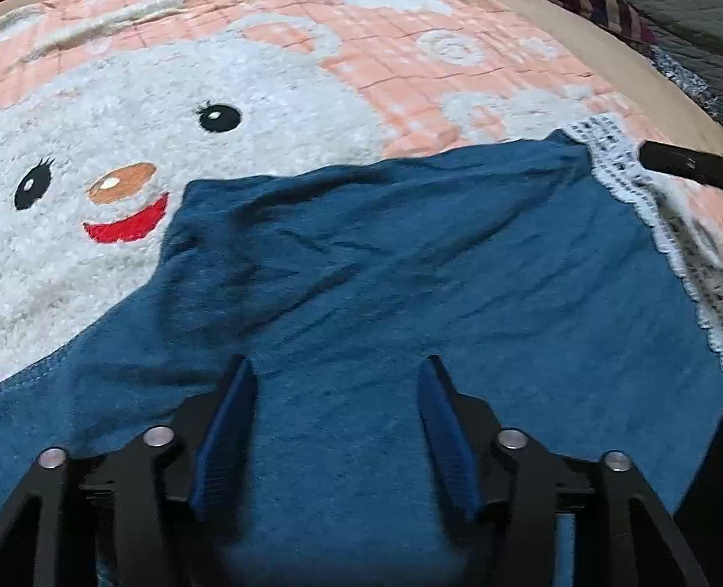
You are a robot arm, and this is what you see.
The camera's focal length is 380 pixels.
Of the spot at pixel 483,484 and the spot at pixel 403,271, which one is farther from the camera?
spot at pixel 403,271
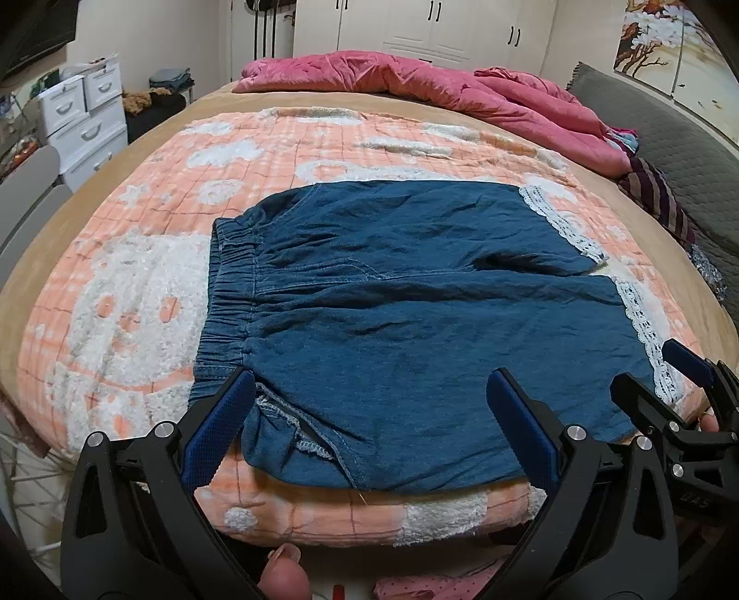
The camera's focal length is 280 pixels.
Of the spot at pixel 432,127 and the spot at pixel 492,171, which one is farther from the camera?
spot at pixel 432,127
